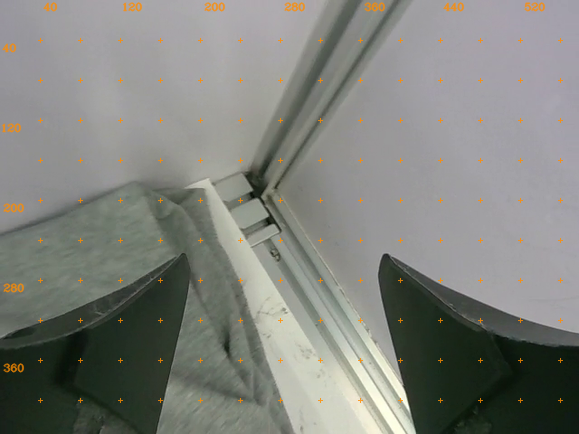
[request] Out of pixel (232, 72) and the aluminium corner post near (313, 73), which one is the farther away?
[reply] aluminium corner post near (313, 73)
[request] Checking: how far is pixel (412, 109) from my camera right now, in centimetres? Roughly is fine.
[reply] 20
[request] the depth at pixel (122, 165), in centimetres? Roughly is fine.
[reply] 21
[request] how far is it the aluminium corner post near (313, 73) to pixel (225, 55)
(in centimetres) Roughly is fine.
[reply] 7
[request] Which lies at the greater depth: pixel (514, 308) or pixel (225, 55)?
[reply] pixel (514, 308)
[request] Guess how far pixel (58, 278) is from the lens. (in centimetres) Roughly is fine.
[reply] 24
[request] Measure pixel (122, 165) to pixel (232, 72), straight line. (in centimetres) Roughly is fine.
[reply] 9
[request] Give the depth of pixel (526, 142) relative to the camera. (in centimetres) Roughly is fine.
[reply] 16
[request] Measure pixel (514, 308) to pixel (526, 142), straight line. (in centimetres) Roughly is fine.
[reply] 10
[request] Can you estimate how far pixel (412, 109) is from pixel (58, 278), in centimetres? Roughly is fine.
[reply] 26
